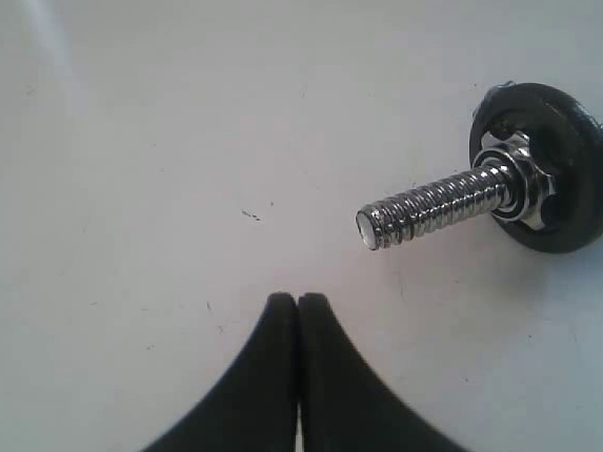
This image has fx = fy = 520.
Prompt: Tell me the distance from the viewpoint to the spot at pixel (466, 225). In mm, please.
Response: 314 millimetres.

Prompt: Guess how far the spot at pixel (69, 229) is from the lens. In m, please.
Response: 0.324 metres.

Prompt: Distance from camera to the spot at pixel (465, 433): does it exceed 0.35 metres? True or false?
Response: False.

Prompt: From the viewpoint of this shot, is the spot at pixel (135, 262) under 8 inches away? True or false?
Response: False.

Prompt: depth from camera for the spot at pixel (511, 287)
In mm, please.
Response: 282 millimetres.

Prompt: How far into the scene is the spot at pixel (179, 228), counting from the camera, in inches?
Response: 12.7 inches.

